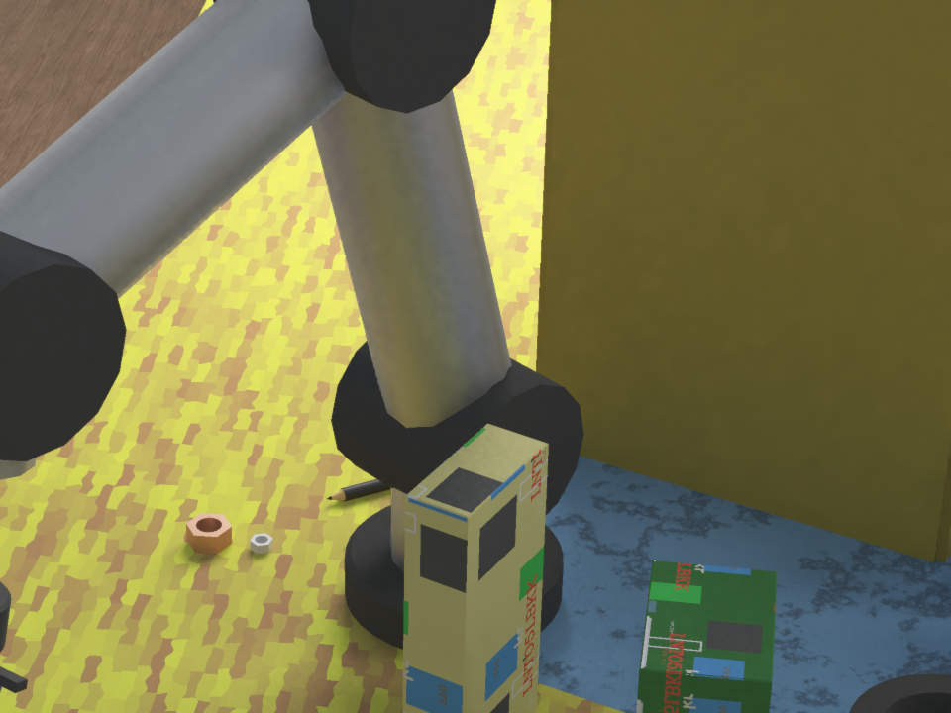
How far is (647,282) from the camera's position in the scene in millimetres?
1716

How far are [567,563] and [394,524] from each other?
0.137 meters

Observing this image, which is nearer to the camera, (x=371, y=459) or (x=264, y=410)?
(x=371, y=459)

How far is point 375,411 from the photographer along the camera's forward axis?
61.90 inches

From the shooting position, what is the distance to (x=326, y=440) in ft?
5.962

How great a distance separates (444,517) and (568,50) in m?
0.387

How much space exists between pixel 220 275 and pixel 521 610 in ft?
1.965

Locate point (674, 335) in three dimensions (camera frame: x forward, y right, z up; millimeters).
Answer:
(1724, 130, 14)

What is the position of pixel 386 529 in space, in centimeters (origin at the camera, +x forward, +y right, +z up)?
(166.3, -5.6, -10.9)

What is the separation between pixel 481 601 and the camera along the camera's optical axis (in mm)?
1446

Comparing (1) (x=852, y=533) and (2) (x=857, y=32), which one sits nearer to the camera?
(2) (x=857, y=32)

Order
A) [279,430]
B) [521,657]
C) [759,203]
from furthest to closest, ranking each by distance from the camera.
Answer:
[279,430] > [759,203] > [521,657]

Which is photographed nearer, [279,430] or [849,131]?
[849,131]

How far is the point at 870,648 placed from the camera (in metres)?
1.626

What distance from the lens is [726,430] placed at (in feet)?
5.703

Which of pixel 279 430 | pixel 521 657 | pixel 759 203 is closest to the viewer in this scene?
pixel 521 657

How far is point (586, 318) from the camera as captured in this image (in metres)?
1.752

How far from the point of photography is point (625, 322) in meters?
1.738

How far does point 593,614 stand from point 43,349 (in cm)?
49.7

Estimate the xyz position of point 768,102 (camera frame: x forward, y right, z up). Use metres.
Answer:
(1.613, 0.179, 0.155)

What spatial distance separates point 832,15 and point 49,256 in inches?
21.02

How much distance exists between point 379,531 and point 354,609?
5.7 centimetres

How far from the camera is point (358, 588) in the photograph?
1.617 metres
